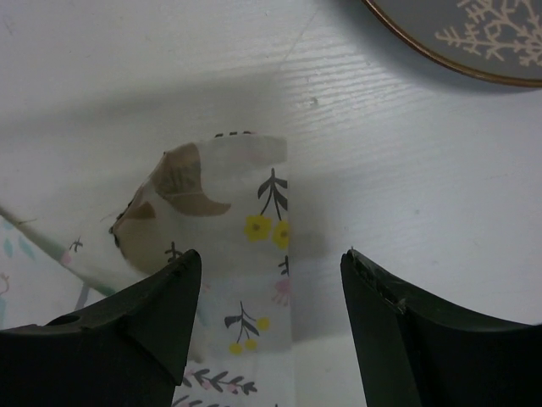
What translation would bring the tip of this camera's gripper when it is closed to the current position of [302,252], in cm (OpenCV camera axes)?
(1.6, 0.0, 2.1)

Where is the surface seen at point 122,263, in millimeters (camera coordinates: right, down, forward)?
(-77, 29, 167)

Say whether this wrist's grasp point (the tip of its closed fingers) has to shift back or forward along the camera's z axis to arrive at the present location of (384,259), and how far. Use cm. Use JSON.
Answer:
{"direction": "forward", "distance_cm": 2.4}

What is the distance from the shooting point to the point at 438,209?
0.545 ft

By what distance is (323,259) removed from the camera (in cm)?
17.1

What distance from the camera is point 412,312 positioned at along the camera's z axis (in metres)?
0.079

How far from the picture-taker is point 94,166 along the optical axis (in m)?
0.153

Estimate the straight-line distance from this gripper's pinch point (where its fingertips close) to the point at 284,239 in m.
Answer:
0.021

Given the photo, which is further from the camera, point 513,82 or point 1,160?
point 1,160

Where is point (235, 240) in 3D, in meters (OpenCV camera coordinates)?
(-0.020, 0.017, 0.166)

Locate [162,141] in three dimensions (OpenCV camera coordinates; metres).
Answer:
(-0.051, -0.029, 0.151)

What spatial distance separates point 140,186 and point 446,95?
14.8cm

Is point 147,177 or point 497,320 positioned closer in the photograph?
point 497,320

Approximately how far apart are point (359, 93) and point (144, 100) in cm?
9.6

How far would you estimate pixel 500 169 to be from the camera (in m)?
0.162

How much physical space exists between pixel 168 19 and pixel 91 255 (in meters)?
0.116

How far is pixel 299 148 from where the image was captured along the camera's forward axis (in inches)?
6.10

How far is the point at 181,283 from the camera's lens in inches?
4.64

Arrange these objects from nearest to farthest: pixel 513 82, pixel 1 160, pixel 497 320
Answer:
pixel 497 320 < pixel 513 82 < pixel 1 160

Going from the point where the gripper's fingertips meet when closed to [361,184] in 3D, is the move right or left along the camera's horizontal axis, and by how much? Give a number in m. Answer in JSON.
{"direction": "right", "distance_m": 0.044}

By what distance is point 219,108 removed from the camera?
14.8 centimetres

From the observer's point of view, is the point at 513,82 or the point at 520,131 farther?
the point at 520,131

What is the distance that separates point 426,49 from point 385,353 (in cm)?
10.8

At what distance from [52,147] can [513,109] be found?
21.4cm

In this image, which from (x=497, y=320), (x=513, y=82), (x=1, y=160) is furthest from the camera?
(x=1, y=160)

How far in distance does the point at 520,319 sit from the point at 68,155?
0.825ft

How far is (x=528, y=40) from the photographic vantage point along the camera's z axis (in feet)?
0.435
